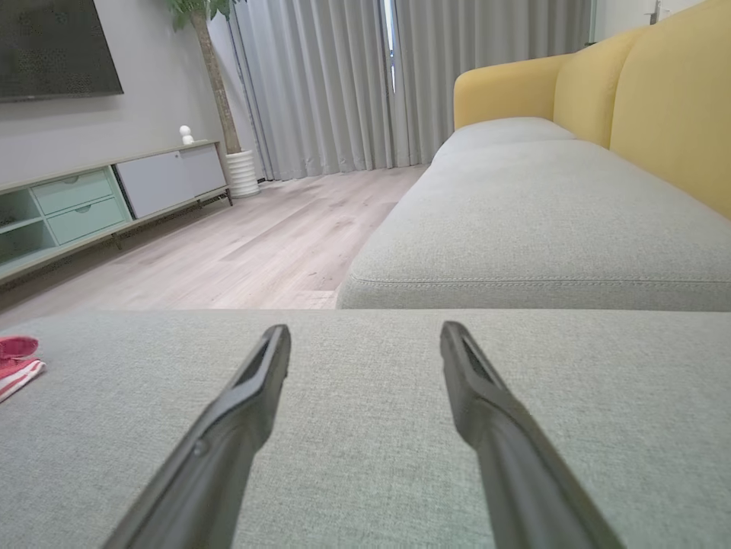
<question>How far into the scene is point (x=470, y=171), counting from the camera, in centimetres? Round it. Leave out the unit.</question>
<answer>92</answer>
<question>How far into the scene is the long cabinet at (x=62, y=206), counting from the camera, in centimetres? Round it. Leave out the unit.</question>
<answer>178</answer>
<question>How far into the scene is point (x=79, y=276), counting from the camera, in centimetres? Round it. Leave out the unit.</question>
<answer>188</answer>
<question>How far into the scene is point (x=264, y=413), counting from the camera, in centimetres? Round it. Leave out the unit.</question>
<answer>8</answer>
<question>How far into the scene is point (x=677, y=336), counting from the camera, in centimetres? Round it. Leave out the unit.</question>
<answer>26</answer>
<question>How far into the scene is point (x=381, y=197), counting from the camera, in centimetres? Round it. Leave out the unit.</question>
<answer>249</answer>
